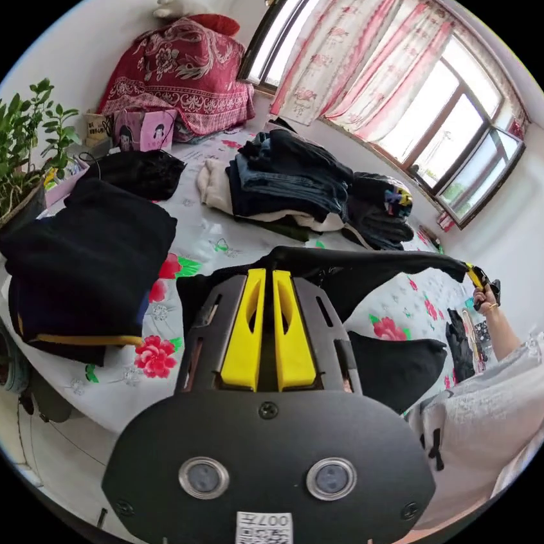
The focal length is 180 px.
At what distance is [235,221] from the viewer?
20.47 inches

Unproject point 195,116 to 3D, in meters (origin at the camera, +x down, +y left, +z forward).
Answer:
(-0.756, 0.380, 0.640)

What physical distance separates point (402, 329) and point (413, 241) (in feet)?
3.545

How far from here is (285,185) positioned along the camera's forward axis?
46.7 centimetres

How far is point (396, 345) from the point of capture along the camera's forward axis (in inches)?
18.04

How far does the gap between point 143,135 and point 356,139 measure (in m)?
1.624

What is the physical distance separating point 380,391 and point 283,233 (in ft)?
1.774

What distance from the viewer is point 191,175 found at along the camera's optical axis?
586mm

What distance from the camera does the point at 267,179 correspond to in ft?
1.457

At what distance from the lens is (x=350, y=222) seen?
2.325ft

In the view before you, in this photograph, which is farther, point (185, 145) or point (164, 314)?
point (185, 145)

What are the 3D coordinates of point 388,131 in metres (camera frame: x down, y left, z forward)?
(-1.295, -1.069, 1.145)

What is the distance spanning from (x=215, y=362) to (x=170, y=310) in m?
0.303

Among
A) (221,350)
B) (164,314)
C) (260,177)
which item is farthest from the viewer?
(260,177)

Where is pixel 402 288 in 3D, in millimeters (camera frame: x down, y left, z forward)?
(76, -596, 693)

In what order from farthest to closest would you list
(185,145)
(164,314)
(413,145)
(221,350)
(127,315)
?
(413,145)
(185,145)
(164,314)
(127,315)
(221,350)

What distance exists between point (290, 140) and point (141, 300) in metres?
0.514

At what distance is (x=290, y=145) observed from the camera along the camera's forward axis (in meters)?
0.417

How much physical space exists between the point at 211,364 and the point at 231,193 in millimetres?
510

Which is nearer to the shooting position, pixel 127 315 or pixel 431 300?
pixel 127 315

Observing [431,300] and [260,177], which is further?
[431,300]

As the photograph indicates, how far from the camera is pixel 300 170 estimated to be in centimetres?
45.6

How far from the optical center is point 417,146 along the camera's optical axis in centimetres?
122.6
